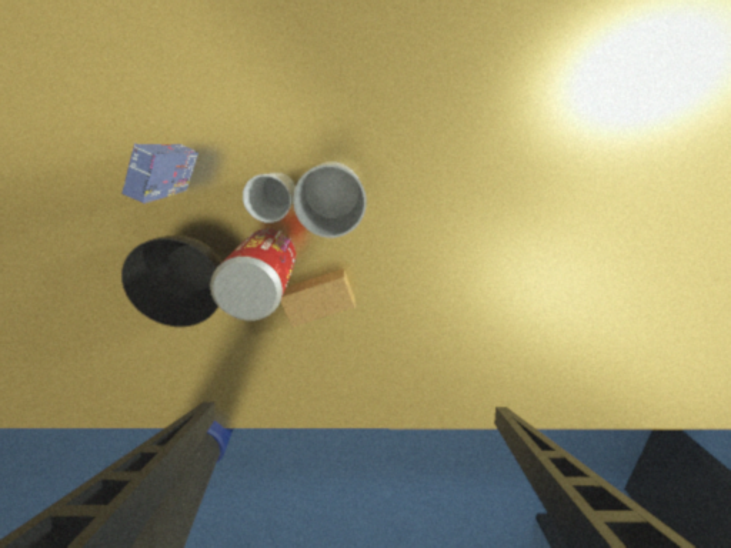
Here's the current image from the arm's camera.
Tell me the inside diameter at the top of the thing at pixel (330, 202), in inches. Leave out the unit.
2.6
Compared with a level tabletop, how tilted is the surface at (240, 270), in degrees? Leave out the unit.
1
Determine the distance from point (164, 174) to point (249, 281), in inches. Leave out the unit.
5.3
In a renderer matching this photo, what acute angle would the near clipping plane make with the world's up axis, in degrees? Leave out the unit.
69
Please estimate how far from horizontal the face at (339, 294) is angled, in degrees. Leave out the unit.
0
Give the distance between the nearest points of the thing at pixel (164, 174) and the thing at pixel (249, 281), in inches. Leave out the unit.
3.4
